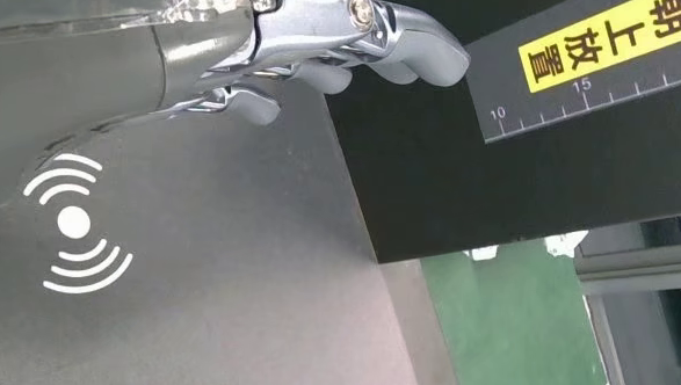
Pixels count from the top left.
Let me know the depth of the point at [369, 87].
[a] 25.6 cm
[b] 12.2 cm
[a]
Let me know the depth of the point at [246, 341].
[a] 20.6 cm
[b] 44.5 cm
[a]
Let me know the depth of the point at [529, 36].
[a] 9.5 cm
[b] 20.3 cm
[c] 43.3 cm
[b]
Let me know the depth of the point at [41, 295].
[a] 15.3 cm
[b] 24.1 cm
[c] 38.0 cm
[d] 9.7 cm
[a]
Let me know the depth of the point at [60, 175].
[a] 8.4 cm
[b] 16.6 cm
[b]
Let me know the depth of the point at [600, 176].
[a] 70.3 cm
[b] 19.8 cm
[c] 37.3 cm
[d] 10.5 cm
[b]
